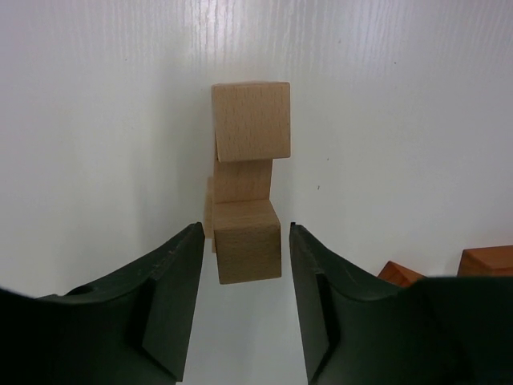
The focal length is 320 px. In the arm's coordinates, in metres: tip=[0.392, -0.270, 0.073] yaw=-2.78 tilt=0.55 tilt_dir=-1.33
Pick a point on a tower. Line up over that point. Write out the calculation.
Tower: at (250, 120)
Going straight down, the gripper lands at: (245, 231)
Offset right in the picture ≈ 0.003 m
Offset up in the picture ≈ 0.052 m
Picture right, in the arm's axes = (cos(yaw), sin(yaw)) = (cos(-2.78), sin(-2.78)) = (-0.935, -0.354)
Picture up, in the arm's axes = (-sin(yaw), cos(yaw)) = (0.354, -0.935)
Move = offset right × picture right + offset up × picture up = 0.003 × (-0.935, -0.354) + 0.052 × (0.354, -0.935) = (0.016, -0.050) m
Goal = tip + move = (0.392, -0.270) + (0.016, -0.050) = (0.408, -0.320) m
Length of the move = √(0.016² + (-0.050)²) = 0.052 m
Lined up to begin with (within 0.02 m)? 0.052 ≥ 0.02, so no
